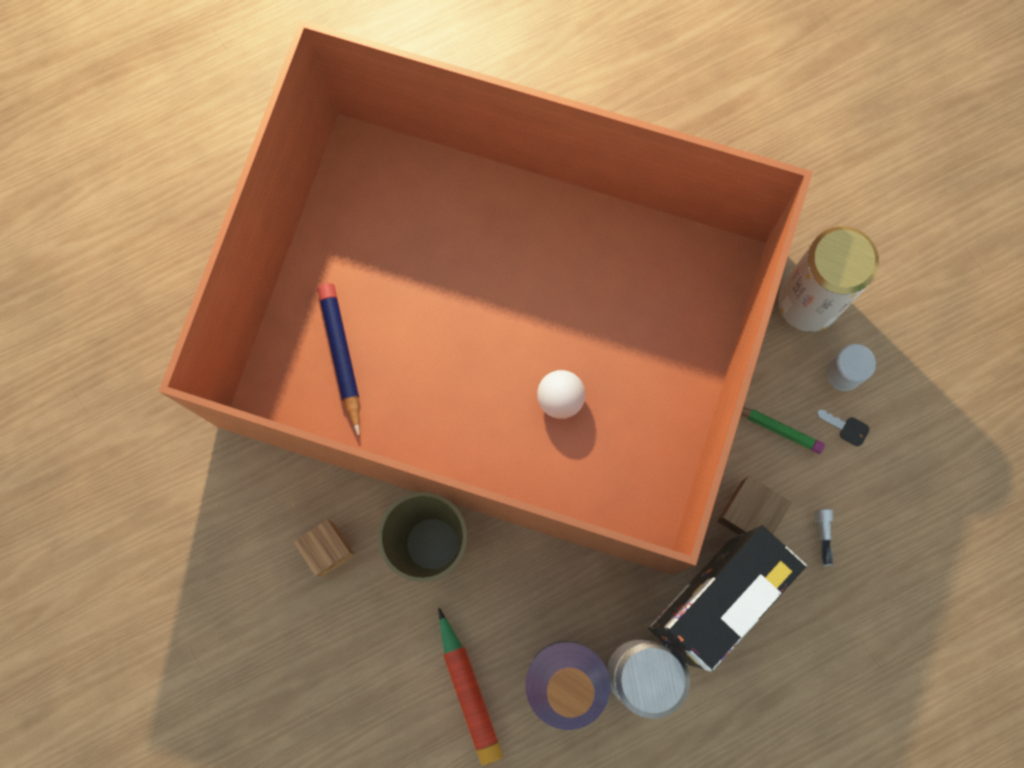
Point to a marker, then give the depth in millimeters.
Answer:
(339, 350), 1073 millimeters

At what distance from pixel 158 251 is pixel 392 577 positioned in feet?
1.149

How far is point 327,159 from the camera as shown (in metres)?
1.120

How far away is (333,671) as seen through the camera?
1.042 m

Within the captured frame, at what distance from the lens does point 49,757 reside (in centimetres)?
103.5

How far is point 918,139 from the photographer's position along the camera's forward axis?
1114mm

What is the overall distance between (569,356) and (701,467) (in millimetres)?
149

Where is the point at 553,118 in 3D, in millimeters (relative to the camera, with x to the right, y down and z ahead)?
(32, -204, 980)

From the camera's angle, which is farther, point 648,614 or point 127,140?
point 127,140

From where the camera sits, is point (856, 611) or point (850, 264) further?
point (856, 611)

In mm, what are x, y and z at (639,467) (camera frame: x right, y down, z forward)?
(106, 70, 1064)

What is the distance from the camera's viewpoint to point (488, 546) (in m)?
1.057

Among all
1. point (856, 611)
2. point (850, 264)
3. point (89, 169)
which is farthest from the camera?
point (89, 169)

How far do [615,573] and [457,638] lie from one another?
14.0 centimetres

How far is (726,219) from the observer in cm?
107.2

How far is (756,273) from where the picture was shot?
1089mm

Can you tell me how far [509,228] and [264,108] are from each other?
245 mm

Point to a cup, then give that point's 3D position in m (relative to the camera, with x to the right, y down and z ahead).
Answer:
(422, 536), at (-0.074, 0.126, 1.056)

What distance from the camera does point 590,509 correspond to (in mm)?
1058
